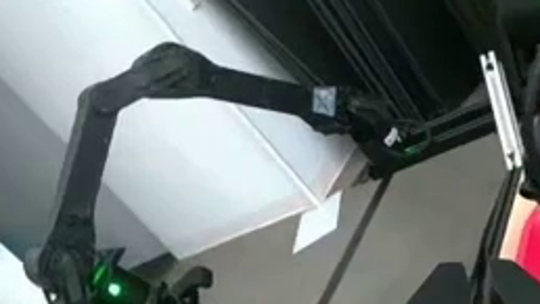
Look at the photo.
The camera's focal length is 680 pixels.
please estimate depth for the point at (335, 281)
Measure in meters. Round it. 2.60
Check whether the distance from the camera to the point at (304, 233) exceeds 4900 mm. No.
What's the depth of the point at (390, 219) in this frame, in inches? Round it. 108
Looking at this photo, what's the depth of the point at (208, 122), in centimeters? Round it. 344
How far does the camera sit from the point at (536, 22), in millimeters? 366
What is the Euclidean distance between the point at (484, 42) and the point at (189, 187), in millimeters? 2981
